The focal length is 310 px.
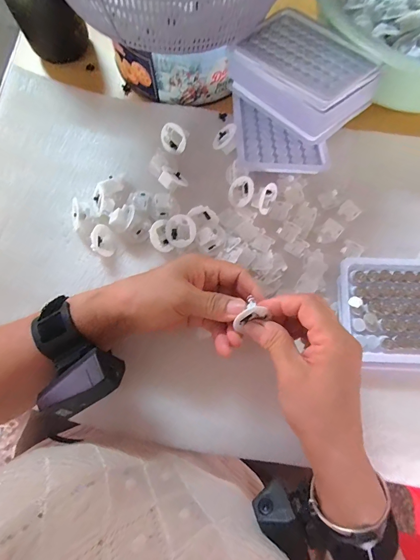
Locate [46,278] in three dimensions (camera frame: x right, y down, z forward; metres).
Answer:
(-0.171, -0.001, 0.326)

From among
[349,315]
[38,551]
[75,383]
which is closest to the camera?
[38,551]

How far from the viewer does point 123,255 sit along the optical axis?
337 millimetres

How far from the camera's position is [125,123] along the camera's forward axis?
36.5 cm

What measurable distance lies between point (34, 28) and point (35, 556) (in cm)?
48.2

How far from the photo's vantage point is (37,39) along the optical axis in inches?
14.50

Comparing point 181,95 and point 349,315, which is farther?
point 181,95

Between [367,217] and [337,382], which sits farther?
[367,217]

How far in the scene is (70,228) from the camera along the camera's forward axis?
337mm

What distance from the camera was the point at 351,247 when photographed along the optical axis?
33.2 cm

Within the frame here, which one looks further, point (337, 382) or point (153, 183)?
point (153, 183)

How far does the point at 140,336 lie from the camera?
298 millimetres

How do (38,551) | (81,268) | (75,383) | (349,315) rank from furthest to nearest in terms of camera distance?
(81,268) > (349,315) > (75,383) > (38,551)

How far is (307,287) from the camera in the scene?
0.320m

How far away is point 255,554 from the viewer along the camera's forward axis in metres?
0.212

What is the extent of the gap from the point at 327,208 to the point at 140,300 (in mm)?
227

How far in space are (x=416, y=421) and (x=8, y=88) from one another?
553mm

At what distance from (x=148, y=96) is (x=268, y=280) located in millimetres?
292

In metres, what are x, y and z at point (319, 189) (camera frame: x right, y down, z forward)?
(0.122, -0.100, 0.348)

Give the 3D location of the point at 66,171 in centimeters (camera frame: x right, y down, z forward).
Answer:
(-16.2, -12.2, 35.3)

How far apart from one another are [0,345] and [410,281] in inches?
14.84

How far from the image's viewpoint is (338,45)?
12.61 inches

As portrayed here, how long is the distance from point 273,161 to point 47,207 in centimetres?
24.7
